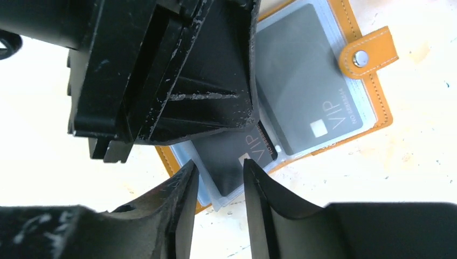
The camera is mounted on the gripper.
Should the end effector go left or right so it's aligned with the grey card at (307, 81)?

right

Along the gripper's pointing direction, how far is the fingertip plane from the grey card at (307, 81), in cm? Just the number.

4.1

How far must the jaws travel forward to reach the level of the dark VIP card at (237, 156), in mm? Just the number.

8

